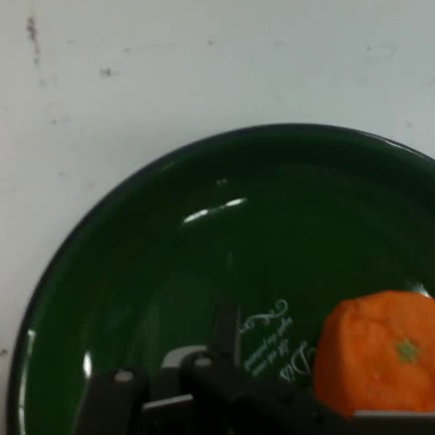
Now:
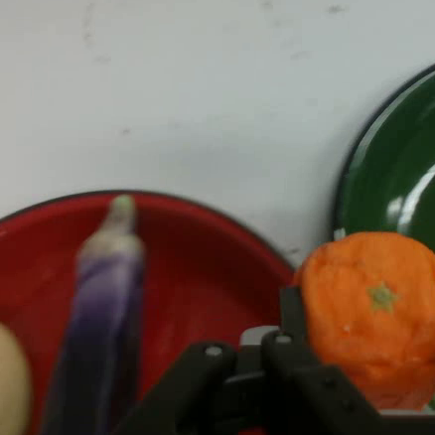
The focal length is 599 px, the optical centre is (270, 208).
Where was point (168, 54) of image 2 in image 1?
out of view
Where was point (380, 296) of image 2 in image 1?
moved
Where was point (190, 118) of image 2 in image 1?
out of view
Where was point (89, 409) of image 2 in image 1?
out of view
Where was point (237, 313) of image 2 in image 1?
out of view
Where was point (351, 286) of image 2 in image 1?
moved
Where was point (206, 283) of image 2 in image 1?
out of view
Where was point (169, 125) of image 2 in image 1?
out of view
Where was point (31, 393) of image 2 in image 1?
out of view
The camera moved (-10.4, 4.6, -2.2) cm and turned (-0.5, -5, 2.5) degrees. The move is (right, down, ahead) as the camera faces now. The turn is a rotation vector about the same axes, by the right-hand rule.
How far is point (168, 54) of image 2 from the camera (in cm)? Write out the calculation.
Same point in image 1: out of view, so can't triangulate
Estimated depth ≈ 37.4 cm
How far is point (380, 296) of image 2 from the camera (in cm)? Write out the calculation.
Same point in image 1: it moved, so can't triangulate
Estimated depth ≈ 16.3 cm
